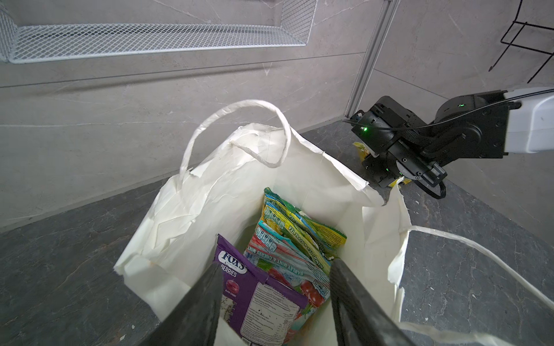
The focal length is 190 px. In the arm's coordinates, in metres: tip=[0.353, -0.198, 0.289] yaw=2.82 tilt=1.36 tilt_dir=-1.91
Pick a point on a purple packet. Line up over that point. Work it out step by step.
Purple packet: pixel (262, 306)
Going straight down, the gripper lands: below the image
Gap right in the image ≈ 0.000 m
Gap up in the image ≈ 0.038 m
Image right, in the arm's axes = (cos(yaw), sin(yaw)) = (cos(2.82), sin(2.82)) = (-0.949, 0.316)
Image up, in the arm's axes = (-sin(yaw), cos(yaw)) = (-0.316, -0.949)
Move = gap right × image right + gap up × image up = 0.000 × (-0.949, 0.316) + 0.038 × (-0.316, -0.949) = (-0.012, -0.036) m
Target = tip + move = (0.353, -0.198) + (-0.012, -0.036) = (0.341, -0.234) m
Length of the move = √((-0.012)² + (-0.036)²) = 0.038 m
Lined up already (within 0.02 m)? 0.038 ≥ 0.02, so no
